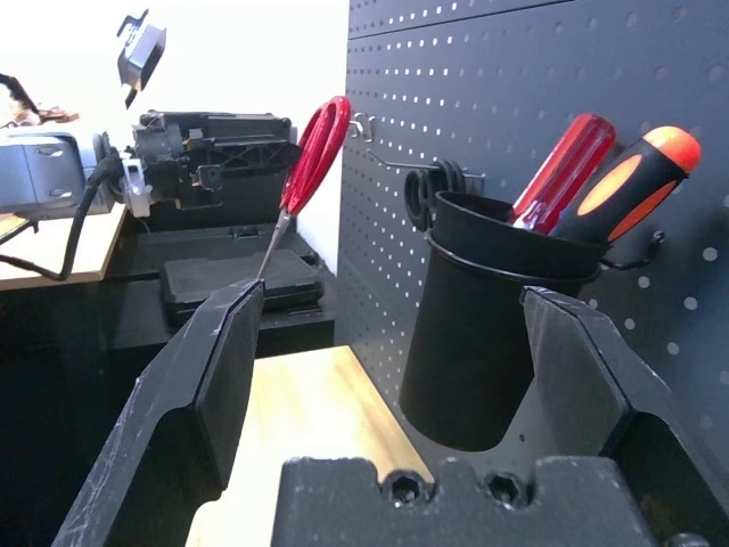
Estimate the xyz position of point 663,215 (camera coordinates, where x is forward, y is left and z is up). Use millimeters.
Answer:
(214, -144, 25)

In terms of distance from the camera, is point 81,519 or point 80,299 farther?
point 80,299

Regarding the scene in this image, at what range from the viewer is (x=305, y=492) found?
57 mm

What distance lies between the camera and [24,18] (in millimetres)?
1562

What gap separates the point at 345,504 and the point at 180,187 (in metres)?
0.281

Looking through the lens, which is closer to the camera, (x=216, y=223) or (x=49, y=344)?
(x=49, y=344)

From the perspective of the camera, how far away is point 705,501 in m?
0.064

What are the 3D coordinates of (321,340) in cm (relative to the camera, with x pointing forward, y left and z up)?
(95.2, 8.0, -15.0)

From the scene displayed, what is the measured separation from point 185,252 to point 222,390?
1.214m

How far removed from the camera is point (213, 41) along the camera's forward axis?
141.8cm

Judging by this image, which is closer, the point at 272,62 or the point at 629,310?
the point at 629,310

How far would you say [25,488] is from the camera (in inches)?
32.20

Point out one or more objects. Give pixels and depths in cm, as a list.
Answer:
- red screwdriver (566, 164): 22.5 cm

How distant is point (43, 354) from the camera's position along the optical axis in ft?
2.438

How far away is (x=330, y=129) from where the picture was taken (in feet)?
0.975

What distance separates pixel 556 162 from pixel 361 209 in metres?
0.363

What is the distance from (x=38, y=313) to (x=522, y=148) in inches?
29.91

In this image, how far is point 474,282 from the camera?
0.639 ft
